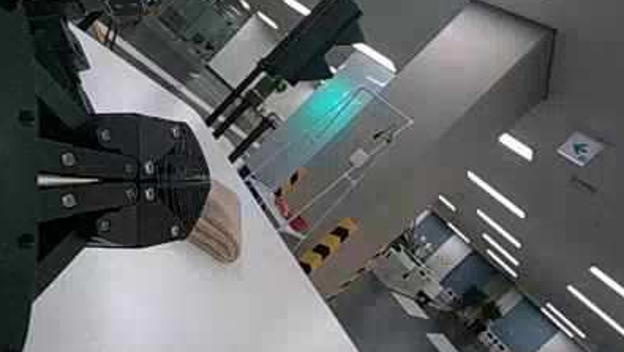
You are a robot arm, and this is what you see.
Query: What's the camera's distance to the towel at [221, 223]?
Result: approx. 20.7in
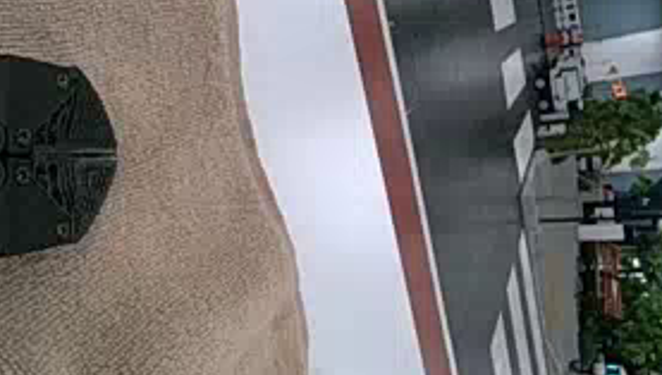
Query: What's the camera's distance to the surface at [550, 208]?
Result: approx. 286.8in
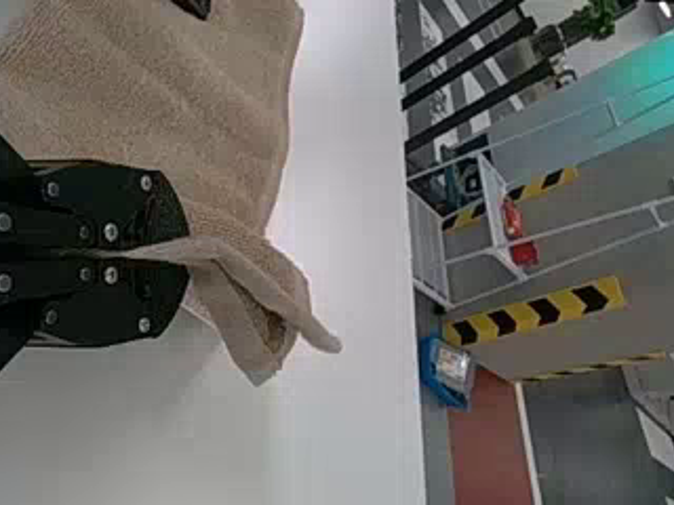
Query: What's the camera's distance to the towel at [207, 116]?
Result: approx. 12.0in
